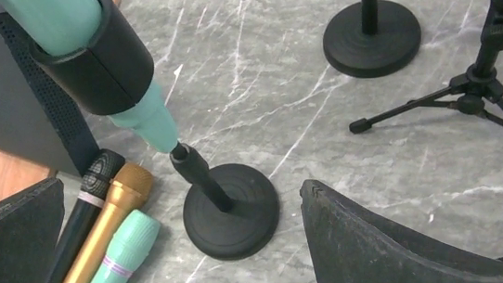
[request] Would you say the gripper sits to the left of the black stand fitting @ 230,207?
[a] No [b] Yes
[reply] b
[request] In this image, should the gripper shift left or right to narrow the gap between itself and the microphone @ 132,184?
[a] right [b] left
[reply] b
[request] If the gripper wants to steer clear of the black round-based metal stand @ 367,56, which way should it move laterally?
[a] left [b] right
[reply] a
